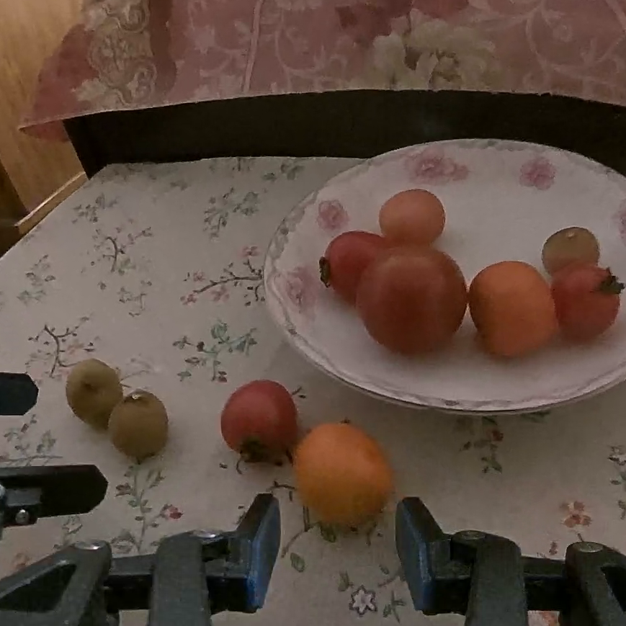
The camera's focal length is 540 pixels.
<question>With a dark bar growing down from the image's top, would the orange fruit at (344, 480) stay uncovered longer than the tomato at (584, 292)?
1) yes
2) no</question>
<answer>1</answer>
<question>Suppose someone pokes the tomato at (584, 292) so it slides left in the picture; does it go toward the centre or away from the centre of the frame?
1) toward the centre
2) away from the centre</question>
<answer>1</answer>
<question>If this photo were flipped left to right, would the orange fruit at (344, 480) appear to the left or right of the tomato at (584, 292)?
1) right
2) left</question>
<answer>1</answer>
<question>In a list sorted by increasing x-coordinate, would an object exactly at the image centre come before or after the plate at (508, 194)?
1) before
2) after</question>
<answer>1</answer>
